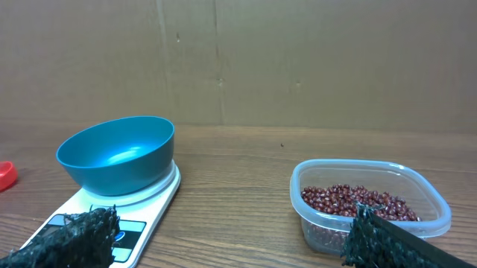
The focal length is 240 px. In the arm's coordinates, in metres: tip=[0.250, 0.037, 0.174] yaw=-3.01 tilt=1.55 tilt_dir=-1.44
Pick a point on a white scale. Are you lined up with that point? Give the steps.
White scale: at (141, 205)
Spot straight below the gripper: below the image
Offset right in the image ≈ -0.143 m
Offset up in the image ≈ 0.192 m
Image right, in the arm's axes = (cos(yaw), sin(yaw)) = (cos(-3.01), sin(-3.01)) = (-0.991, -0.131)
Image up, in the arm's axes = (-sin(yaw), cos(yaw)) = (0.131, -0.991)
Move = offset right × image right + offset up × image up = -0.143 × (-0.991, -0.131) + 0.192 × (0.131, -0.991) = (0.167, -0.172) m
Target = tip + move = (0.250, 0.037) + (0.167, -0.172) = (0.417, -0.135) m
Length of the move = √(0.167² + (-0.172)²) = 0.240 m
Lined up (within 0.02 m)? 0.240 ≥ 0.02, so no
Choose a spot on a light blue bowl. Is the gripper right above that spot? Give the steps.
Light blue bowl: at (116, 140)
Spot straight below the gripper: below the image
Offset right in the image ≈ -0.224 m
Offset up in the image ≈ 0.316 m
Image right, in the arm's axes = (cos(yaw), sin(yaw)) = (cos(-3.01), sin(-3.01)) = (-0.991, -0.131)
Image up, in the arm's axes = (-sin(yaw), cos(yaw)) = (0.131, -0.991)
Move = offset right × image right + offset up × image up = -0.224 × (-0.991, -0.131) + 0.316 × (0.131, -0.991) = (0.263, -0.284) m
Target = tip + move = (0.250, 0.037) + (0.263, -0.284) = (0.513, -0.247) m
Length of the move = √(0.263² + (-0.284)²) = 0.387 m
Lined up (within 0.02 m)? 0.387 ≥ 0.02, so no
